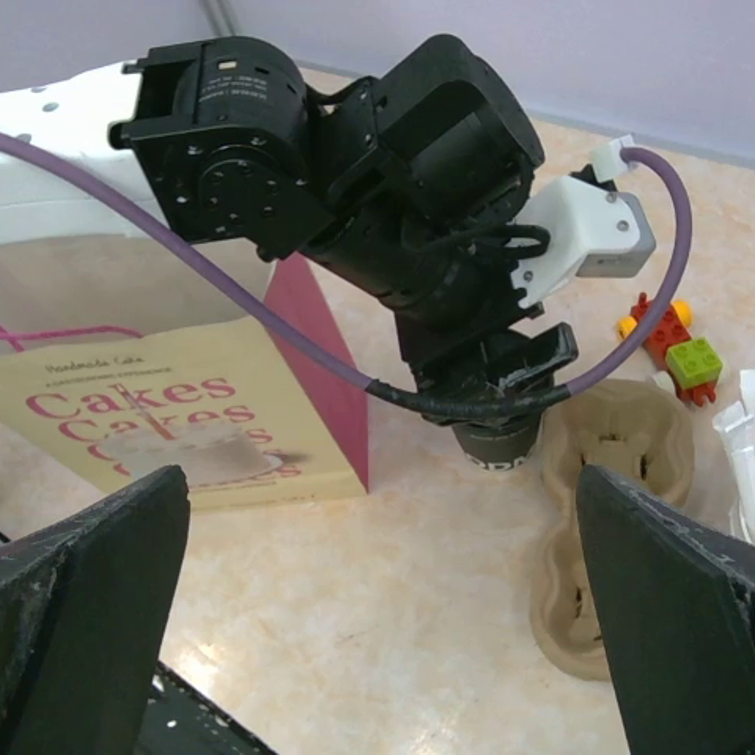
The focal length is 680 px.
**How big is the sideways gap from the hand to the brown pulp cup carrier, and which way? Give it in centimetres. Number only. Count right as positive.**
+17.7

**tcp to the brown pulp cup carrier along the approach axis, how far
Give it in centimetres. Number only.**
23.7

